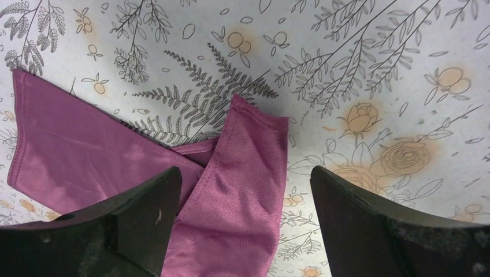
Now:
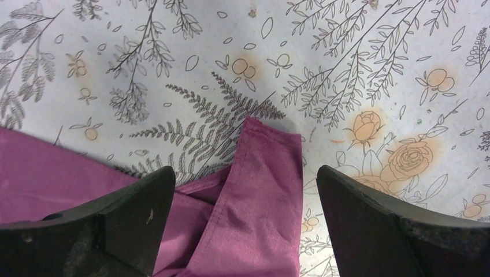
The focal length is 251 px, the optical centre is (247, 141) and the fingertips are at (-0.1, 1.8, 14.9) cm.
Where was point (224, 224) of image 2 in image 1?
[211, 187]
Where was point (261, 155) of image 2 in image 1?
[248, 133]
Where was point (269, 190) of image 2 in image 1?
[254, 165]
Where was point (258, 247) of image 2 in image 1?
[241, 212]
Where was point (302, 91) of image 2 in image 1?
[297, 73]
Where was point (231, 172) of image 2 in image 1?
[219, 143]
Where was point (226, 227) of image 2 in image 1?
[213, 190]
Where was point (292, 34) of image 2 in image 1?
[291, 11]
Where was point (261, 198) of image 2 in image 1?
[246, 171]
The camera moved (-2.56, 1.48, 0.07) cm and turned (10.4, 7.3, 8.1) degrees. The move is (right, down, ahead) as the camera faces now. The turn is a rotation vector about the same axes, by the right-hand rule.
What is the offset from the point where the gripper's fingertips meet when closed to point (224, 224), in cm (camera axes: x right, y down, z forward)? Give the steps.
In image 1: (211, 187)
Lens distortion: small
With the camera's turn undone = (211, 187) rotated by (-10.4, -7.3, -8.1) degrees = (186, 246)
Disparity in x = 186 − 224 = -38 px
Pixels from centre = 186 − 247 = -61 px
Depth = (focal length × move right − pixels from centre × move ahead) / disparity = (251 × (-2.56) − (-61) × 0.07) / (-38) = (-642.56 − (-4.27)) / (-38) = -638.29 / (-38) = 16.8 cm
Right of the camera = (x − centre x) × depth / focal length = (224 − 247) × 16.8 / 251 = -1.5 cm
Down from the camera = (y − centre y) × depth / focal length = (224 − 141) × 16.8 / 251 = 5.6 cm
Offset = (right, down, depth) − fingertips = (-1.5, 5.6, 16.8) − (-0.1, 1.8, 14.9) = (-1.4, 3.8, 1.9) cm
Would the fingertips close on that exact spot? no
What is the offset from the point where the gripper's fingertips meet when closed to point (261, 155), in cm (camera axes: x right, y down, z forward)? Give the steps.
In image 1: (248, 133)
Lens distortion: small
With the camera's turn undone = (248, 133) rotated by (-10.4, -7.3, -8.1) degrees = (218, 181)
Disparity in x = 218 − 261 = -43 px
Pixels from centre = 218 − 247 = -29 px
Depth = (focal length × move right − pixels from centre × move ahead) / disparity = (251 × (-2.56) − (-29) × 0.07) / (-43) = (-642.56 − (-2.03)) / (-43) = -640.53 / (-43) = 14.9 cm
Right of the camera = (x − centre x) × depth / focal length = (261 − 247) × 14.9 / 251 = 0.8 cm
Down from the camera = (y − centre y) × depth / focal length = (155 − 141) × 14.9 / 251 = 0.8 cm
Offset = (right, down, depth) − fingertips = (0.8, 0.8, 14.9) − (-0.1, 1.8, 14.9) = (0.9, -1.0, 0.0) cm
Would the fingertips close on that exact spot? maybe
